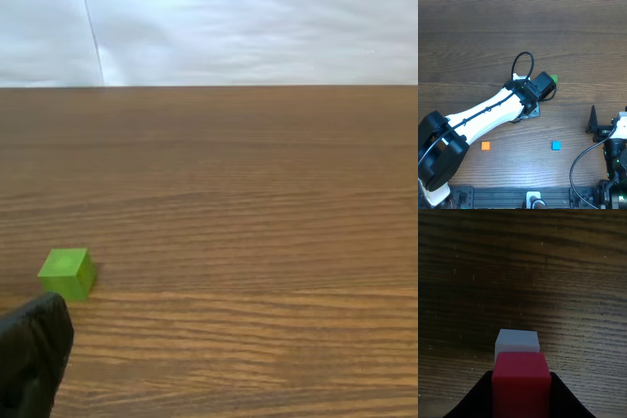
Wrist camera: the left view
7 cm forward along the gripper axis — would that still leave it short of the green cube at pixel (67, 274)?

Yes.

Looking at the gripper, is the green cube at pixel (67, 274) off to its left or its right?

left

